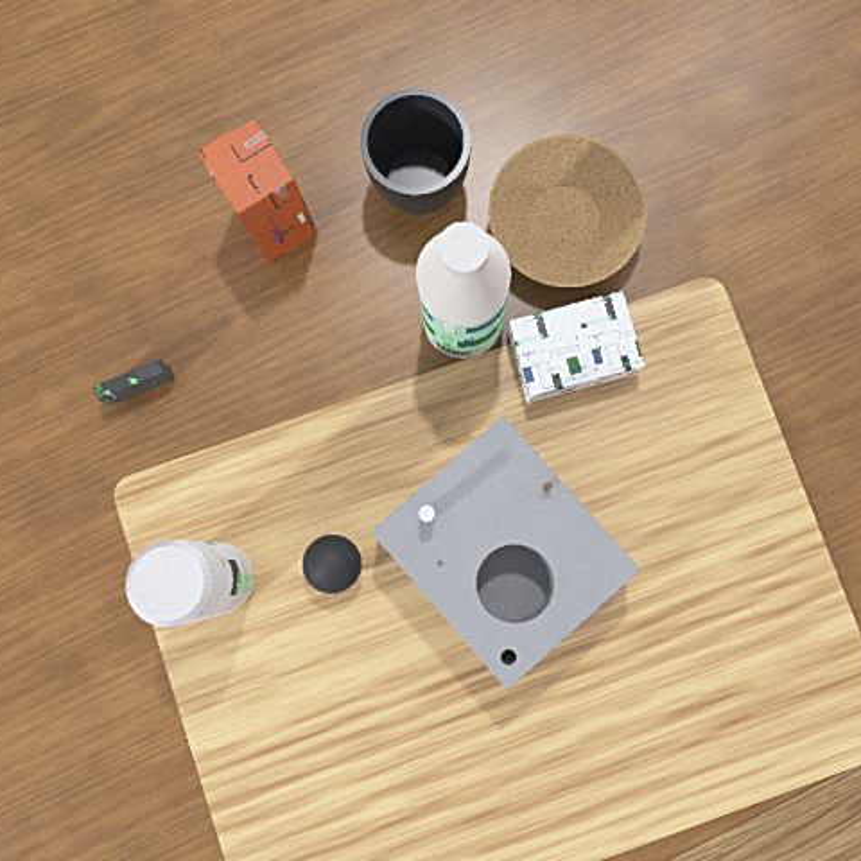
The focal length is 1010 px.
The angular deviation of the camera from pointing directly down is 7 deg.
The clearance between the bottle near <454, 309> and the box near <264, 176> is 101 mm.
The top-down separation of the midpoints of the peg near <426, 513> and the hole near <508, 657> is 109 mm.
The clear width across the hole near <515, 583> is 53 mm.
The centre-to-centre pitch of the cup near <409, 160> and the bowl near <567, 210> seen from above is 117 mm.
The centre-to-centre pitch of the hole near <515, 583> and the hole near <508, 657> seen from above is 49 mm.
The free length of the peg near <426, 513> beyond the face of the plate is 27 mm.
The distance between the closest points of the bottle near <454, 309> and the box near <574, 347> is 4 mm.
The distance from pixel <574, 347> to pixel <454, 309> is 135 mm.
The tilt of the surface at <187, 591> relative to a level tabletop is 0 deg.
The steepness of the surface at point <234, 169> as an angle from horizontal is 0 deg.
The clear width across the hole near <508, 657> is 11 mm.
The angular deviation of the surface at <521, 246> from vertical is 50 deg.
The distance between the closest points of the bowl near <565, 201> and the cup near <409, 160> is 21 mm.
